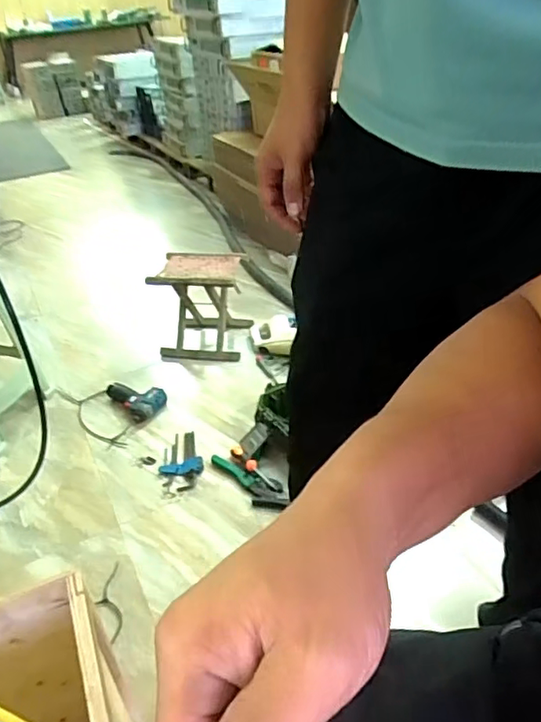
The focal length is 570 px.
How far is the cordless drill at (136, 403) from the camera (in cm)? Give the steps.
Endpoints: (105, 392), (167, 400)
Physical size: about 18.3 cm
Size in pixels = sqrt((167 - 105)^2 + (400 - 392)^2) = 63 px
Distance from the camera = focal length * physical size / size in pixels = 570 * 18.3 / 63 = 165.6 cm
